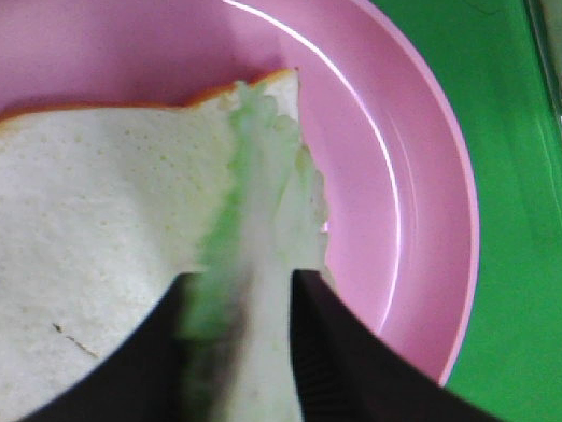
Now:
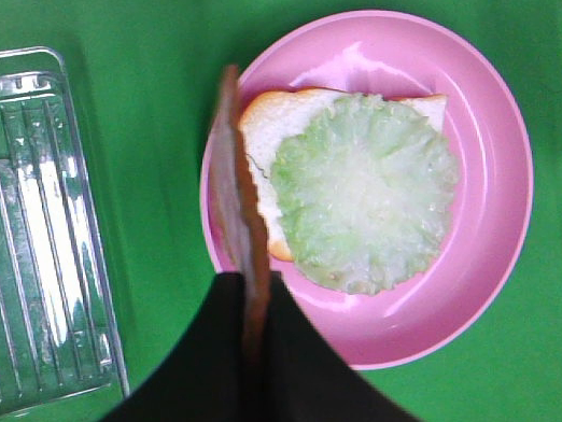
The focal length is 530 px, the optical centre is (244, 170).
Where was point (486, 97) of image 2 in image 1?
[368, 55]
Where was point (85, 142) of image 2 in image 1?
out of view
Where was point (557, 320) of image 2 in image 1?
[545, 356]
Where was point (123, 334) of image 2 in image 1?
out of view
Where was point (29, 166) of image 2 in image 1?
out of view
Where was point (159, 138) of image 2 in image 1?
out of view
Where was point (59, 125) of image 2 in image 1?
out of view
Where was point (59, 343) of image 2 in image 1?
out of view
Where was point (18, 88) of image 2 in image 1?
out of view
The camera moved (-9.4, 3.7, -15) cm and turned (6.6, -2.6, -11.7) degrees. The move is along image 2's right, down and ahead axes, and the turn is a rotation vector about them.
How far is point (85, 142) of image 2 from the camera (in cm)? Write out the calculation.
Match in image 1: out of view, so can't triangulate
Depth ≈ 30.1 cm
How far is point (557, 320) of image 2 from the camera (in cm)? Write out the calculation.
Match in image 1: (545, 356)
Lens distortion: small
Corrected for the turn = (545, 356) rotated by (-6.6, 2.6, 11.7) degrees = (541, 500)
Disparity in y = 500 - 320 = 180 px
Pixels from centre = 500 - 170 = 330 px
Depth = (focal length × move down - pixels from centre × move ahead) / disparity = (530 × 3.7 - 330 × (-15)) / 180 = (1961 - (-4950)) / 180 = 6911 / 180 = 38.4 cm
